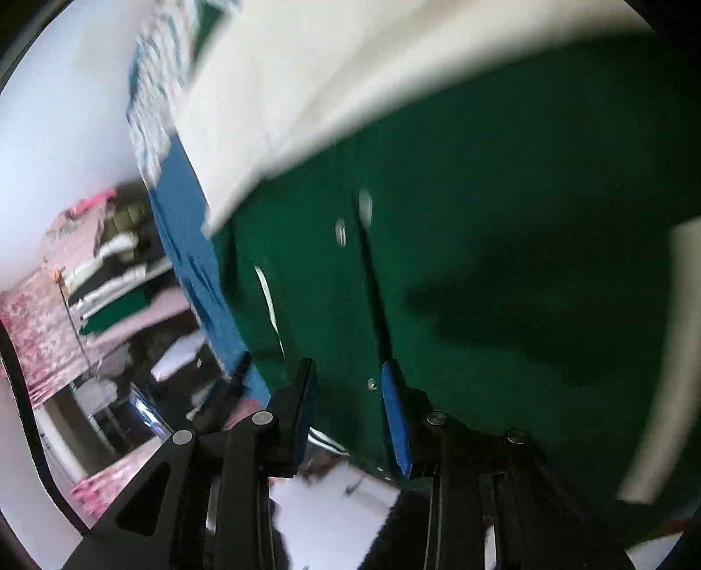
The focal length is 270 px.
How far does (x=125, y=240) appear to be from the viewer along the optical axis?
1.157 m

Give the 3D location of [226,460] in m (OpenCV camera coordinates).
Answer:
(-0.030, 0.040, 0.051)

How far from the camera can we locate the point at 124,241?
45.34 inches

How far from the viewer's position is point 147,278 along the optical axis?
131.0 cm

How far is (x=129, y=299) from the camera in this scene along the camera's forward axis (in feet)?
4.039

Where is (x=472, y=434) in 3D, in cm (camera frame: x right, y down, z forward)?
(3.6, 4.1, 6.7)

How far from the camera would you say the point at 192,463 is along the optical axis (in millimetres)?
52

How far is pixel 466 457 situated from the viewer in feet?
0.181

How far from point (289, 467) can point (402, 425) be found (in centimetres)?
3.9

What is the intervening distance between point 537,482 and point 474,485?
0.020m

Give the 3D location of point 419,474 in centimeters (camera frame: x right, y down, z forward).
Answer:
(1.8, 4.8, 6.0)

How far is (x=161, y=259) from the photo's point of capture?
1.379 meters

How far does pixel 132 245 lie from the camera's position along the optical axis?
1209 millimetres

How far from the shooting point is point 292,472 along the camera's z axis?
0.198 ft
